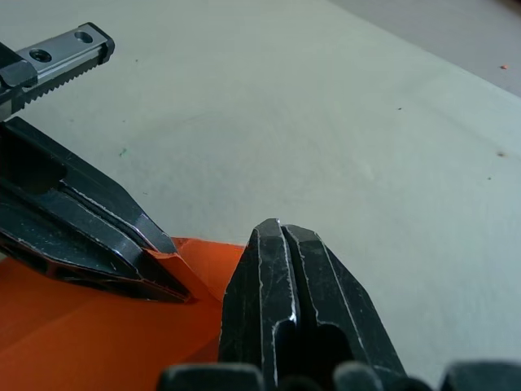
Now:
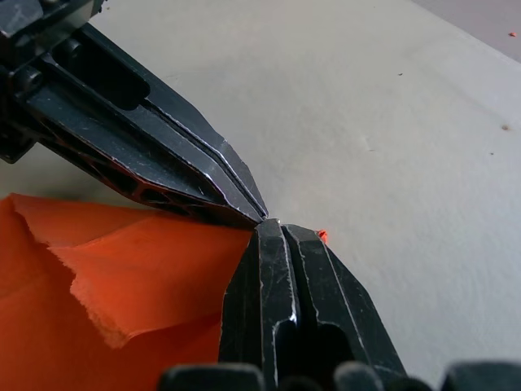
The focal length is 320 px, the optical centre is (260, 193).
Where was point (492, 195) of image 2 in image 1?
[490, 216]
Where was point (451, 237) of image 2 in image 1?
[452, 255]
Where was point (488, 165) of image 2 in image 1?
[485, 189]
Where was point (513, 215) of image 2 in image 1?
[510, 234]
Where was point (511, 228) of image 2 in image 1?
[509, 246]
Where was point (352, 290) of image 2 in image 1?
on the gripper
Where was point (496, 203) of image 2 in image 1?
[494, 223]
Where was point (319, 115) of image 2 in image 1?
[329, 149]
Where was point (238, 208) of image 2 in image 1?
moved
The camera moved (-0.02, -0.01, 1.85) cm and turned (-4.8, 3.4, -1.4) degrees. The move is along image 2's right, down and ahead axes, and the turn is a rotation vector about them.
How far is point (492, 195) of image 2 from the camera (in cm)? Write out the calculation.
In image 1: (490, 216)
Lens distortion: small
Without the rotation = (490, 216) rotated by (4.8, -3.4, 1.4) degrees = (461, 194)
Shift in x = 461 - 492 = -31 px
Pixels from centre = 461 - 260 = 201 px
Depth = (focal length · move right - pixels from centre · move ahead) / shift = (320 · (-0.02) - 201 · 1.85) / (-31) = (-6.4 - 371.85) / (-31) = -378.25 / (-31) = 12.2 cm
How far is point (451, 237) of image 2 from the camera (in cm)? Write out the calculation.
In image 1: (452, 255)
Lens distortion: small
Without the rotation = (452, 255) rotated by (4.8, -3.4, 1.4) degrees = (424, 230)
Shift in x = 424 - 451 = -27 px
Pixels from centre = 424 - 260 = 164 px
Depth = (focal length · move right - pixels from centre · move ahead) / shift = (320 · (-0.02) - 164 · 1.85) / (-27) = (-6.4 - 303.4) / (-27) = -309.8 / (-27) = 11.5 cm
